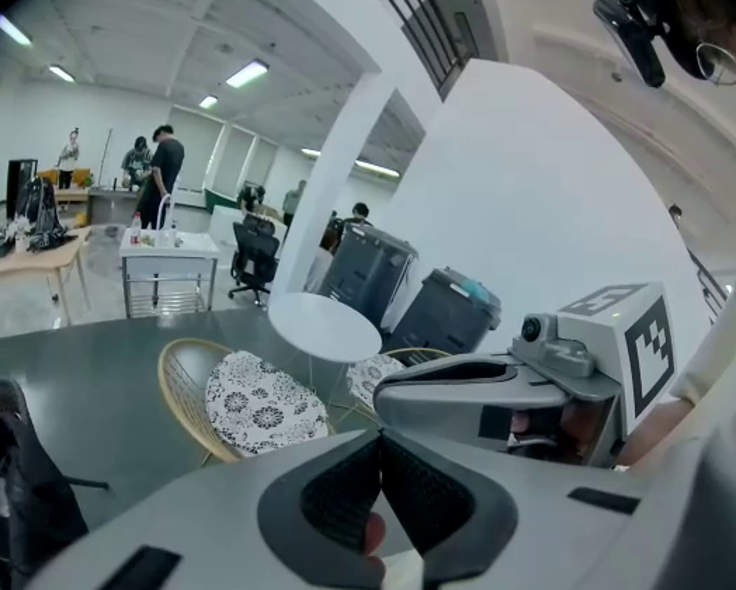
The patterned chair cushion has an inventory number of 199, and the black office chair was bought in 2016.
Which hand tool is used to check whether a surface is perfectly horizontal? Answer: A spirit level
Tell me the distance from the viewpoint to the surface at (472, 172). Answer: About 1.71 metres.
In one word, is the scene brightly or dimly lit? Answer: Brightly
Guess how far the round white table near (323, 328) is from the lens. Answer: About 0.84 metres.
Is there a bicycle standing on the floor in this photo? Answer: No, there is no bicycle on the floor.
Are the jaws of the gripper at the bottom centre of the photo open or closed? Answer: The gripper's jaws are closed, with their tips meeting.
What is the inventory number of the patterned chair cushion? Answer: The inventory number of the patterned chair cushion is 199.
